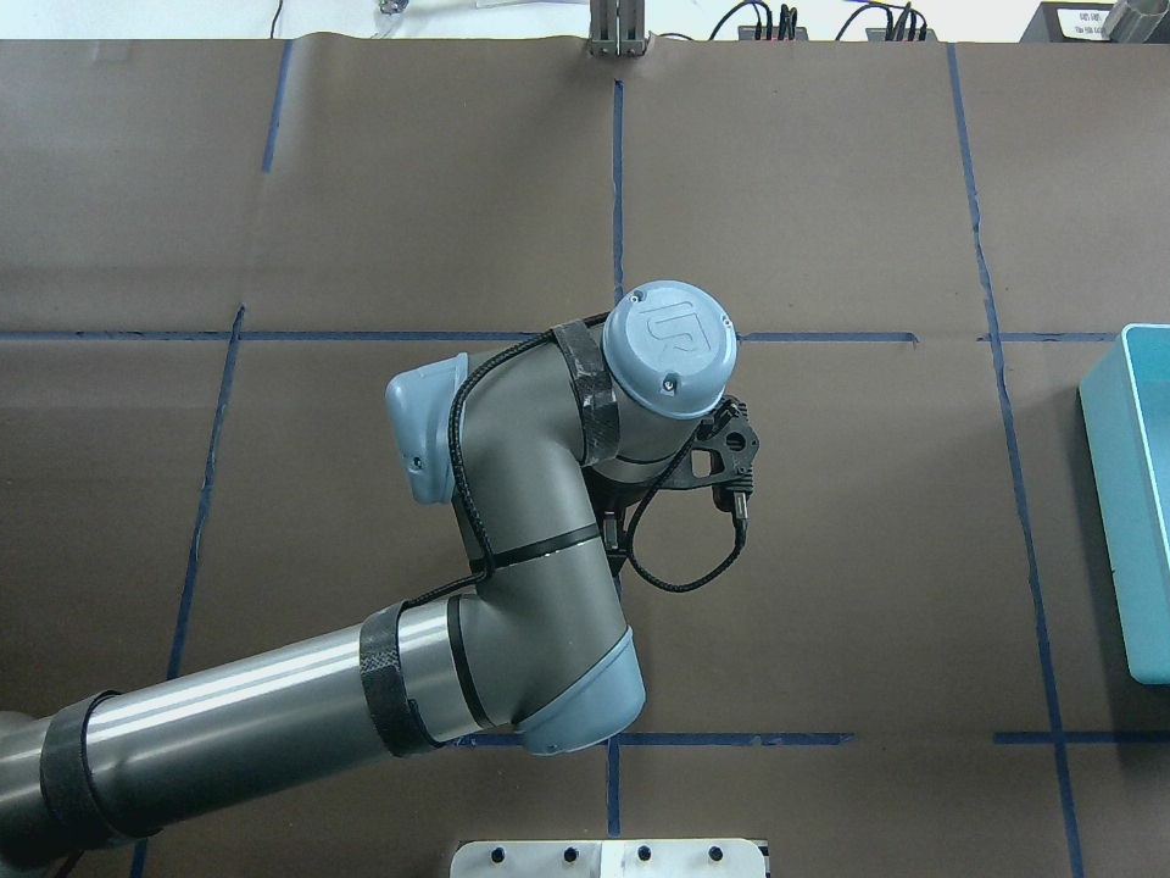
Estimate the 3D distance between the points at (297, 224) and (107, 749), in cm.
64.6
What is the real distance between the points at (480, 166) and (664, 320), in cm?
59.9
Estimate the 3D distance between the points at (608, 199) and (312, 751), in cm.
68.9
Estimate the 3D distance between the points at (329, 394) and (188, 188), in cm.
31.8
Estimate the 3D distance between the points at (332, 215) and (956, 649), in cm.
78.8
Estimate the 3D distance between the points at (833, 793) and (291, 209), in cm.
81.5
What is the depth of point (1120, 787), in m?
0.746
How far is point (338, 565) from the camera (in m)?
0.811
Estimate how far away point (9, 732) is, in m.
0.456
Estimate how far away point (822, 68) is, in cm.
102.7
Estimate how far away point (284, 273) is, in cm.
92.6
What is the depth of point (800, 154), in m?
0.984
